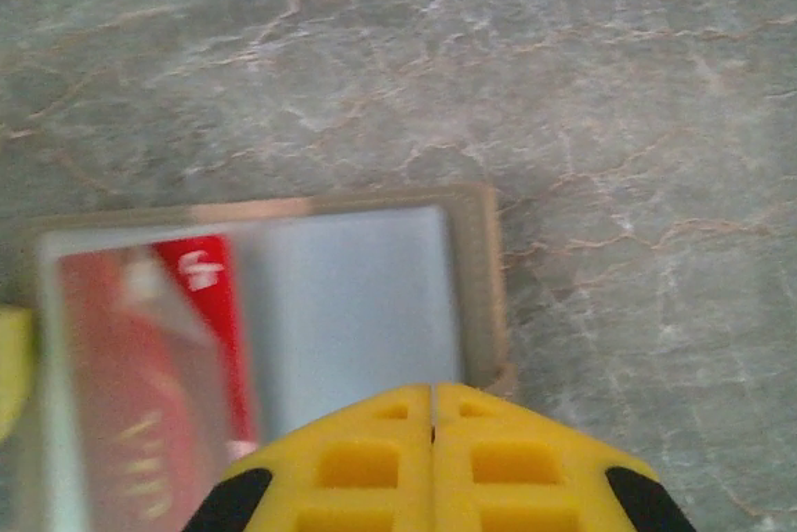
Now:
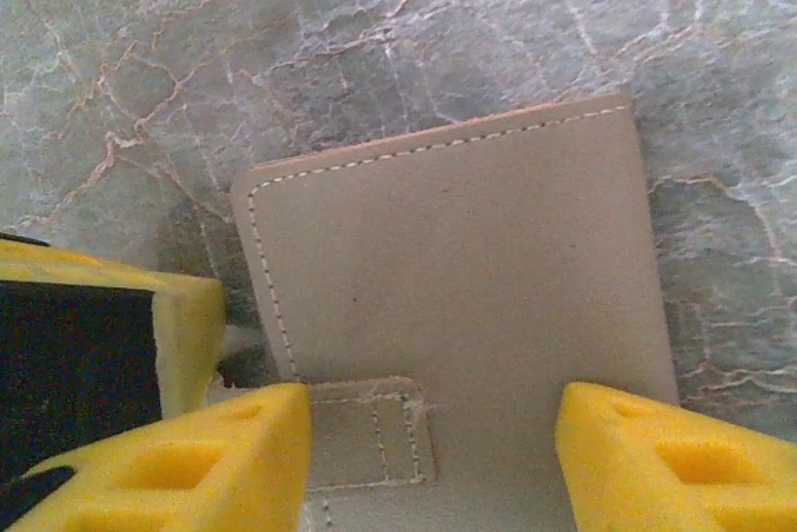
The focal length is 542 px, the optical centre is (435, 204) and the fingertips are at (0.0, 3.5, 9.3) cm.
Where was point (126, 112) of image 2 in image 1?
[19, 108]
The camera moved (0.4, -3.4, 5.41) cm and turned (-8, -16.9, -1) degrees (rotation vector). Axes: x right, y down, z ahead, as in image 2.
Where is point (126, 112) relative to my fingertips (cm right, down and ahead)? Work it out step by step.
Match in image 1: (19, 108)
Lens distortion: small
With the camera's turn undone = (19, 108) rotated by (8, 16.9, 1) degrees = (225, 43)
Shift in x = 225 − 126 = 99 px
Pixels from centre = 225 − 435 = -210 px
Depth = (focal length × move right − pixels from centre × move ahead) / shift = (542 × 0.4 − (-210) × 5.41) / 99 = (216.8 − (-1136.1)) / 99 = 1352.9 / 99 = 13.7 cm
Right of the camera = (x − centre x) × depth / focal length = (126 − 435) × 13.7 / 542 = -7.8 cm
Down from the camera = (y − centre y) × depth / focal length = (112 − 204) × 13.7 / 542 = -2.3 cm
Offset = (right, down, depth) − fingertips = (-7.8, -2.3, 13.7) − (0.0, 3.5, 9.3) = (-7.8, -5.8, 4.4) cm
Between the fingers? no
